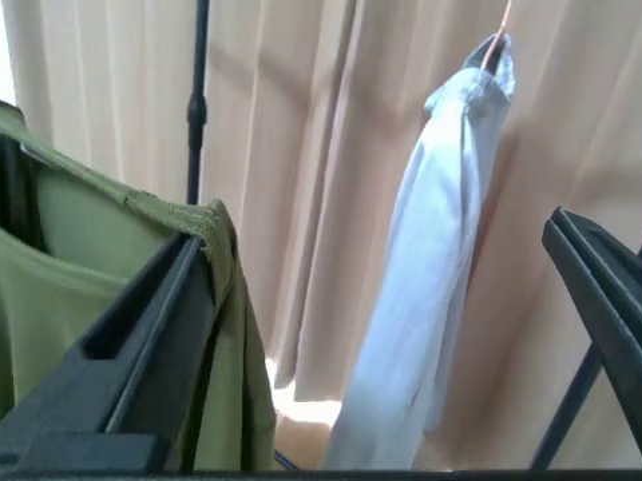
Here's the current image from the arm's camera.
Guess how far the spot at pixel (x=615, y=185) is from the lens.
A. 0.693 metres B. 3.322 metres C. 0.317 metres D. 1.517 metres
A
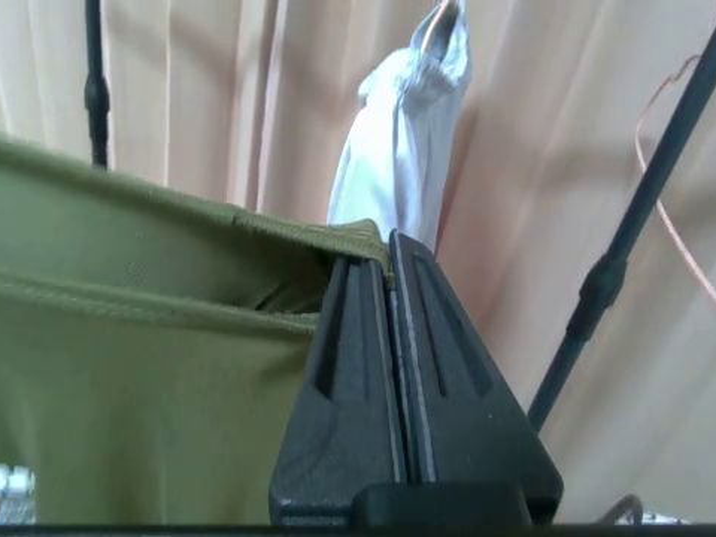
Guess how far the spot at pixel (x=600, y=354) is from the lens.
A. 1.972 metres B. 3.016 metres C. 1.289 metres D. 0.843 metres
D
